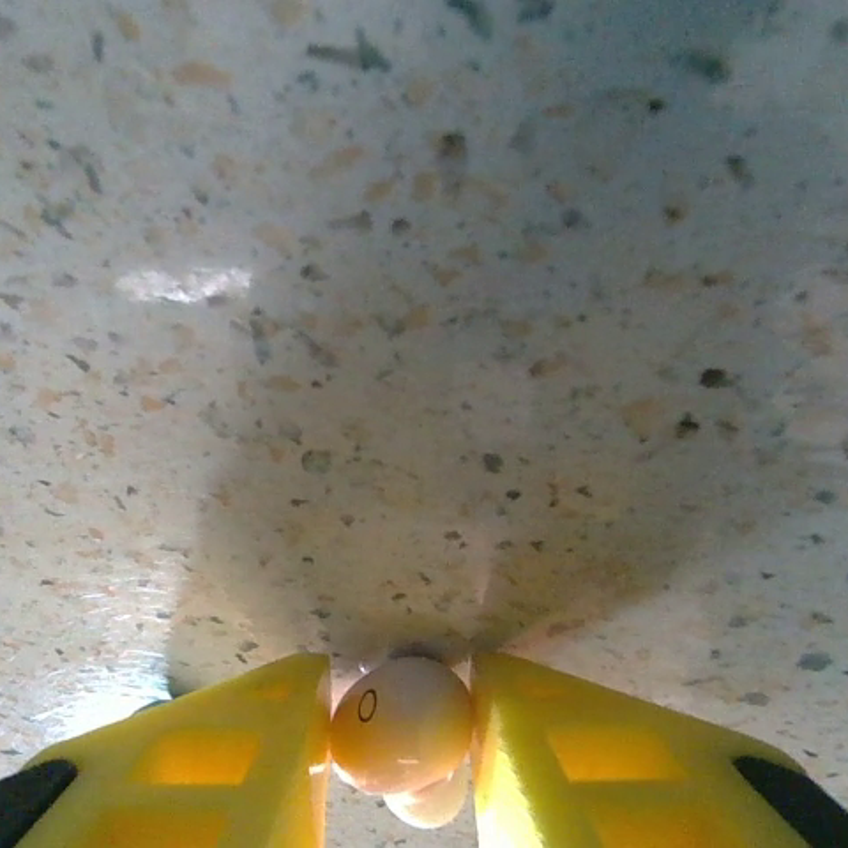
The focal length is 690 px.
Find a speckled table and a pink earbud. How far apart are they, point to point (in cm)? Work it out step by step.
Speckled table: pixel (354, 265), depth ≈ 5.6 cm
Pink earbud: pixel (405, 721), depth ≈ 8.2 cm
Offset in the image plane ≈ 4.8 cm
Depth offset = 8.2 − 5.6 = 2.6 cm
Total distance = √(offset in the image plane² + depth offset²) = √(4.8² + 2.6²) = 5.5 cm
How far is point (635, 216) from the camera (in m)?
0.05
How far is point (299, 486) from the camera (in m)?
0.07
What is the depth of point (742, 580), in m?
0.07
